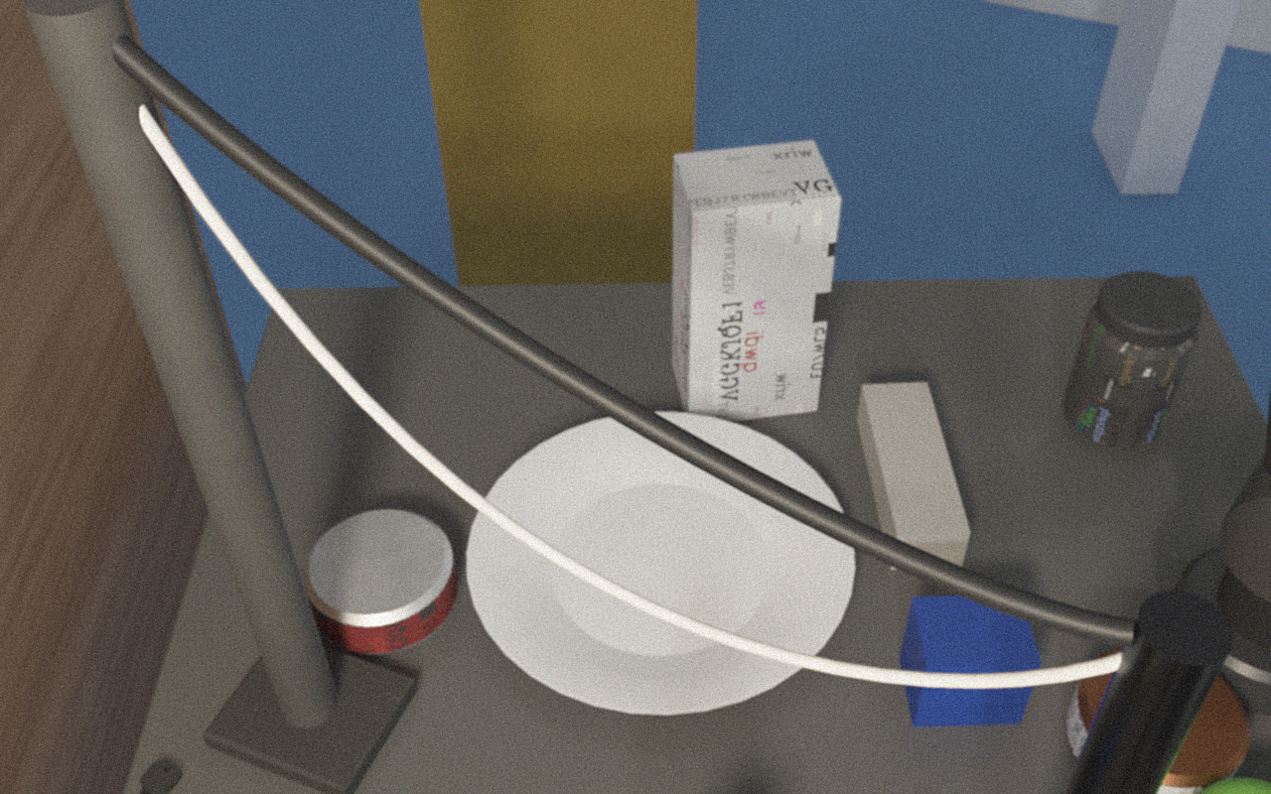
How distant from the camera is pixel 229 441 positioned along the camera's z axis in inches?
21.56

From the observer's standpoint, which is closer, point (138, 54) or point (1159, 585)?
point (138, 54)

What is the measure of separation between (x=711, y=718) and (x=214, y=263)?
2058mm

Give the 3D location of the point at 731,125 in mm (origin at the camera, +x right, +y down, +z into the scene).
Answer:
(209, -592, 2859)

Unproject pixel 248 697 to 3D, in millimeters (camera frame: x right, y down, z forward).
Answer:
(-209, 162, 709)

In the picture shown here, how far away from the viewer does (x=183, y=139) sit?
2852 mm

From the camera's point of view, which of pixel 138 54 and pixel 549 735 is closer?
pixel 138 54

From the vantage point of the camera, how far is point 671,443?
446mm

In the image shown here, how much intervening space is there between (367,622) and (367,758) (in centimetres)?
7.5

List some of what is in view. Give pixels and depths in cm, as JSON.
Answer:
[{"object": "can", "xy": [380, 581], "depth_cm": 74.0}, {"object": "plate", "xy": [660, 558], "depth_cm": 78.8}]

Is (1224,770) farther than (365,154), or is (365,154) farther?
(365,154)

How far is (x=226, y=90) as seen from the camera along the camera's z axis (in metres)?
2.996

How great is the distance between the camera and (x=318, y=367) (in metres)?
0.921

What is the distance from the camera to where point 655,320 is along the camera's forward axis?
0.953 m

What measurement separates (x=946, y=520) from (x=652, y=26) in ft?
3.754

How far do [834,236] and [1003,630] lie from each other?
24.9cm

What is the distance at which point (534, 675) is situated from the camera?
71.0cm

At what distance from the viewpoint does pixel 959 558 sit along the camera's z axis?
77.9cm
